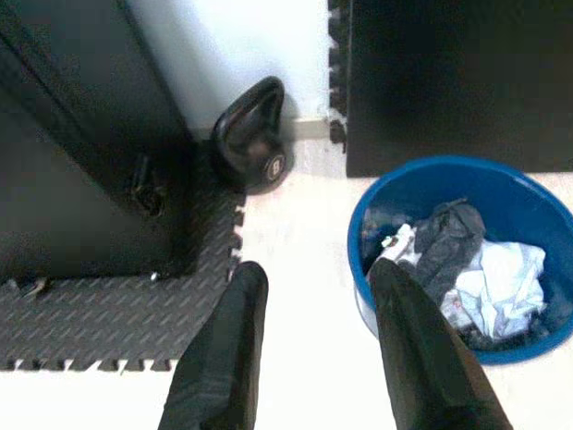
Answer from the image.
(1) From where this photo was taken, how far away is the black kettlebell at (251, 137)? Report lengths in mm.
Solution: The depth is 835 millimetres.
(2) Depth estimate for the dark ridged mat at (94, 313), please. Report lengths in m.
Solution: Close to 0.78 metres.
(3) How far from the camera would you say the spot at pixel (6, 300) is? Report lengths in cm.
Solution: The spot at pixel (6, 300) sits about 82 centimetres away.
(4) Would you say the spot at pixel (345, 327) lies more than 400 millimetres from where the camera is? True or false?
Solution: true
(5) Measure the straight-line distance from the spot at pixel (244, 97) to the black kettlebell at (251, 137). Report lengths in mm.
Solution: My estimate is 91 millimetres.
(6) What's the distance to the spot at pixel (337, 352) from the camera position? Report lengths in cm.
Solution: Approximately 70 centimetres.
